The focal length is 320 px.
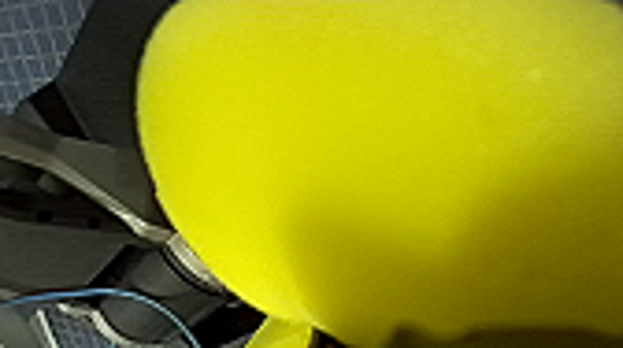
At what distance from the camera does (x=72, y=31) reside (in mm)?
683

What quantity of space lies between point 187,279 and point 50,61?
2.482ft

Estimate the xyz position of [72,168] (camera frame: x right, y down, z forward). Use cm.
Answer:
(-17.5, -0.6, 24.4)

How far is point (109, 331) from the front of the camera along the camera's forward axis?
1.052 ft

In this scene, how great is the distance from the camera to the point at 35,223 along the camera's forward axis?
225 millimetres

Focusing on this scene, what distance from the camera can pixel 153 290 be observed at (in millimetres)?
284

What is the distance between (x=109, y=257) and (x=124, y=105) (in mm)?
224

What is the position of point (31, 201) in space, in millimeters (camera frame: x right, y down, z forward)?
(-196, 18, 232)

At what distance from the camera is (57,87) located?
1.498ft

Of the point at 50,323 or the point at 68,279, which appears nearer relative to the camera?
the point at 68,279

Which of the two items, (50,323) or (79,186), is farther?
(50,323)

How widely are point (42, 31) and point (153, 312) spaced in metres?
0.747

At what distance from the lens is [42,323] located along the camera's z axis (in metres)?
1.223

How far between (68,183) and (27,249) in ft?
0.190

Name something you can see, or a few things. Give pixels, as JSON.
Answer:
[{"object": "sponge", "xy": [417, 168]}]

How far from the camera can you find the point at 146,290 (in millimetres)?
287

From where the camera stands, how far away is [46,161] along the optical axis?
0.787ft
